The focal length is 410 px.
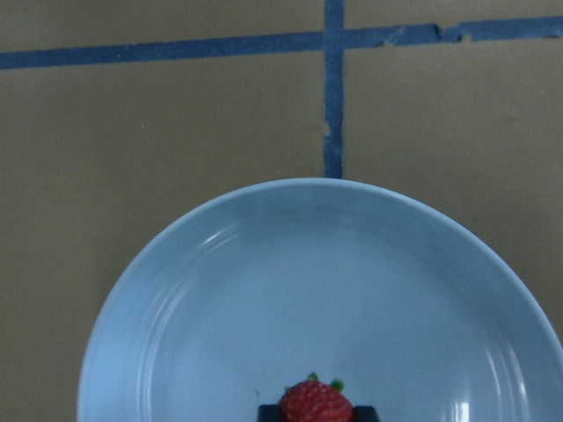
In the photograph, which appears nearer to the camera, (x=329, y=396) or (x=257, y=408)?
(x=329, y=396)

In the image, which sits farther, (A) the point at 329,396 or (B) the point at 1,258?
(B) the point at 1,258

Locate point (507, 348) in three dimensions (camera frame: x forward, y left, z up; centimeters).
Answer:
(16.4, -9.1, -5.6)

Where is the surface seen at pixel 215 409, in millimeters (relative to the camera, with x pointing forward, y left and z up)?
(192, 32, -94)

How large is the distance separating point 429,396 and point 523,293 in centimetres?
6.1

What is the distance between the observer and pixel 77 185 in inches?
8.41

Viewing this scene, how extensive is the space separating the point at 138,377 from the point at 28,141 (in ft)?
0.454

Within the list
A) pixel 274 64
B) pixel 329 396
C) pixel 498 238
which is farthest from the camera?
pixel 274 64

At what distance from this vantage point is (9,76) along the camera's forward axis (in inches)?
8.86

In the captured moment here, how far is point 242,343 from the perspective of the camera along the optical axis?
19.2 centimetres

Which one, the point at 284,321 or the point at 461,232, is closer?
the point at 461,232

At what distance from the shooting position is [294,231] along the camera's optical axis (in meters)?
0.187

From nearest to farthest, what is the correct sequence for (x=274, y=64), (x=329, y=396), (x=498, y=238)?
(x=329, y=396)
(x=498, y=238)
(x=274, y=64)

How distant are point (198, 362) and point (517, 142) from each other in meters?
0.178

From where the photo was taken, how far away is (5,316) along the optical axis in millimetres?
216

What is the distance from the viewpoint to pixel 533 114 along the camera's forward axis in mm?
180

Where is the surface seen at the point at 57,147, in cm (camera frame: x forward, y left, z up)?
(21.7, 12.0, 3.3)

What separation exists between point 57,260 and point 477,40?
0.765ft

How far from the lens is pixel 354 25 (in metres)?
0.196

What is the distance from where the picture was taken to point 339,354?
184mm

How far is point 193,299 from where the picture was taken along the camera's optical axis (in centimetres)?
19.4

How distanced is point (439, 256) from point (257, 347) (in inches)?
3.62

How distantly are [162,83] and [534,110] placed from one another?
17.7 cm
